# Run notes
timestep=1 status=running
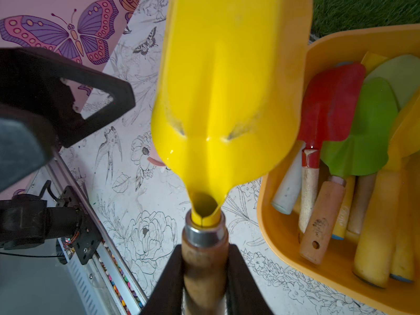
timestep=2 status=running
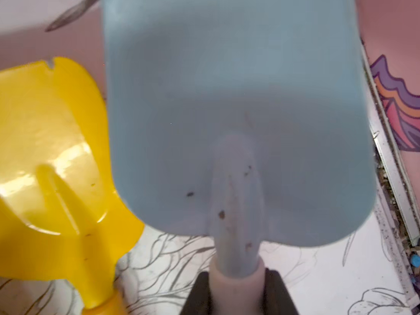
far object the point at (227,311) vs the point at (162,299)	The point at (162,299)
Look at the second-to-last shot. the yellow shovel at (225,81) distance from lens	54 mm
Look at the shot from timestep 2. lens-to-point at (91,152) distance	118 mm
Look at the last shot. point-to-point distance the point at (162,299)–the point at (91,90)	107 mm
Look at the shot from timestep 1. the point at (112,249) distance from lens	371 mm
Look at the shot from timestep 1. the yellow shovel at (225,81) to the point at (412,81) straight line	251 mm
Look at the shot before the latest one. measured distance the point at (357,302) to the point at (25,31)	822 mm
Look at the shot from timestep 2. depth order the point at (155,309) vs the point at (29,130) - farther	The point at (155,309)
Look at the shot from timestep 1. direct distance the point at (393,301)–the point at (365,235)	47 mm
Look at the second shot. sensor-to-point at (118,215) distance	130 mm
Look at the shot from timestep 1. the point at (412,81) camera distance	188 mm
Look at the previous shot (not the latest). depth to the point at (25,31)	443 mm
